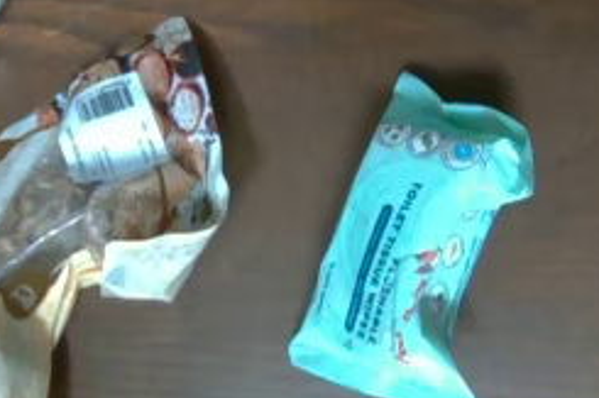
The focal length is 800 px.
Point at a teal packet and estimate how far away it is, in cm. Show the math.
Position in the image: (411, 247)
Opposite edges: (375, 396), (488, 105)
Span in the image = √((488 - 375)² + (396 - 105)²) = 312 px
Physical span ≈ 11.5 cm
Distance from the camera = focal length · physical span / span in the image = 800 · 11.5 / 312 = 29.5 cm
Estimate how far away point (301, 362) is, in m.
0.335
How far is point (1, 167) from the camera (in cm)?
36.2
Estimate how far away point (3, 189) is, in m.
0.354
